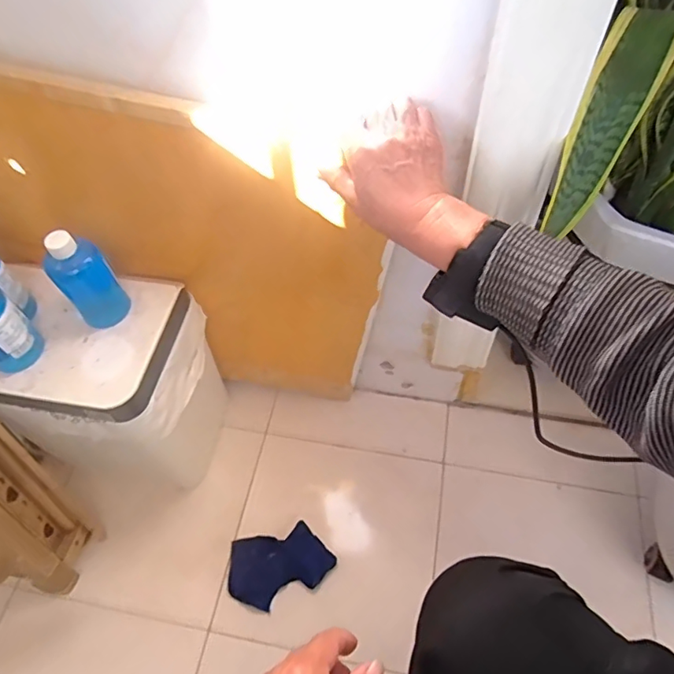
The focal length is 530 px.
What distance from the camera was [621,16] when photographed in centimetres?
46.3

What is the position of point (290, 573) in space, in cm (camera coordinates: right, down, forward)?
(-6.7, 33.9, 75.2)

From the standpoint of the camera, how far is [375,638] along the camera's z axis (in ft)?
2.395

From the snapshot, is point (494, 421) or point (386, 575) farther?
point (494, 421)

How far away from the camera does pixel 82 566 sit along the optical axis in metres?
0.774

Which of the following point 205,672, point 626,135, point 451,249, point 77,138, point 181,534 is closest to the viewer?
point 451,249

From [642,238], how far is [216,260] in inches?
19.54

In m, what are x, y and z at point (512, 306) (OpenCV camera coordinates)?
(0.132, -0.023, 0.395)

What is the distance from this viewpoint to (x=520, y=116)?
1.470 feet

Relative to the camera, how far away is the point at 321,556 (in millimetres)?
770

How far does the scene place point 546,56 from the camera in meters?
0.400

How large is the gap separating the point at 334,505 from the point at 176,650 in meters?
0.292

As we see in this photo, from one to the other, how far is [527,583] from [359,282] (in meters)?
0.403

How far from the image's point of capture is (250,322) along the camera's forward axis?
30.83 inches

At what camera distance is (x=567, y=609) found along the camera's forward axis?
392 mm

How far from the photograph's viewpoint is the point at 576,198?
0.489 meters

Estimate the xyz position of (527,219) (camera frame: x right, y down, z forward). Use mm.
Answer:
(192, -119, 529)

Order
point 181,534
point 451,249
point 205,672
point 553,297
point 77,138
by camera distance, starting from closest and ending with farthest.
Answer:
1. point 553,297
2. point 451,249
3. point 77,138
4. point 205,672
5. point 181,534

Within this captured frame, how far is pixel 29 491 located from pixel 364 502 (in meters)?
0.473

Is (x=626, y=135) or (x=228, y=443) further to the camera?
(x=228, y=443)

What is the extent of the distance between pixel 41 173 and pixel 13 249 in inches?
6.10

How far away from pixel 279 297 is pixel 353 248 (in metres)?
0.161

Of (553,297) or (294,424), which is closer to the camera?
(553,297)
